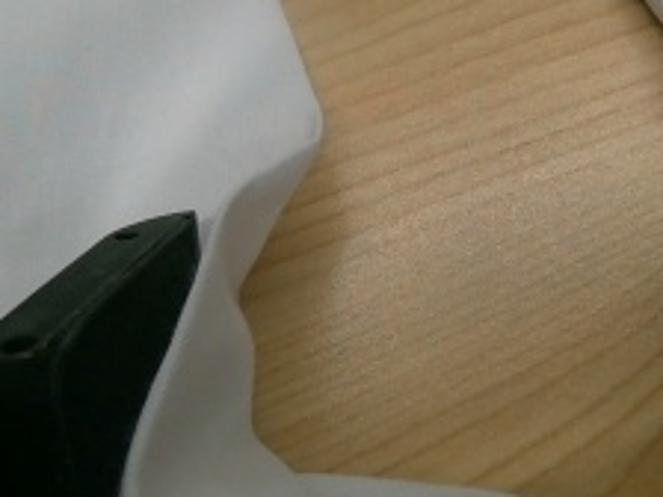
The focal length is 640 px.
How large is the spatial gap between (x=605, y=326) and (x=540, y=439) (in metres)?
0.020

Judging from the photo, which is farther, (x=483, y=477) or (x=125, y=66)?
(x=125, y=66)

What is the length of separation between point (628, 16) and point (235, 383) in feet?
0.333

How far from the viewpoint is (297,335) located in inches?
4.08

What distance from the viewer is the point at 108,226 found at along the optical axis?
0.320 feet

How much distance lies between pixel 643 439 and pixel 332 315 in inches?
1.97

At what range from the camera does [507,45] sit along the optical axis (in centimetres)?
12.1

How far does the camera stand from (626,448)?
0.090 metres

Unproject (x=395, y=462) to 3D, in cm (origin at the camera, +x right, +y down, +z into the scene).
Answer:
(0.9, 3.1, 9.4)

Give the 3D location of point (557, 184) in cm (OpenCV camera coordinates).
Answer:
(4.0, -1.1, 10.8)

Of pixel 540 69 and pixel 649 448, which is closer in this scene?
pixel 649 448

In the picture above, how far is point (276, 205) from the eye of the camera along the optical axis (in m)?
0.111

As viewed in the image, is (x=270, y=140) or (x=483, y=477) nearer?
(x=483, y=477)

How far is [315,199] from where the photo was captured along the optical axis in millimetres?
113

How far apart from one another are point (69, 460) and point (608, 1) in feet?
0.398

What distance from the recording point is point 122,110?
11.2 cm

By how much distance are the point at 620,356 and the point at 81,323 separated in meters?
0.075

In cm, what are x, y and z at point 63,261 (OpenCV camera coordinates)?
(-3.7, 0.2, 9.6)

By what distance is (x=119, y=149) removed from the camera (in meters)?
0.102

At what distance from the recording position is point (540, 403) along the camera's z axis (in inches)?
3.71
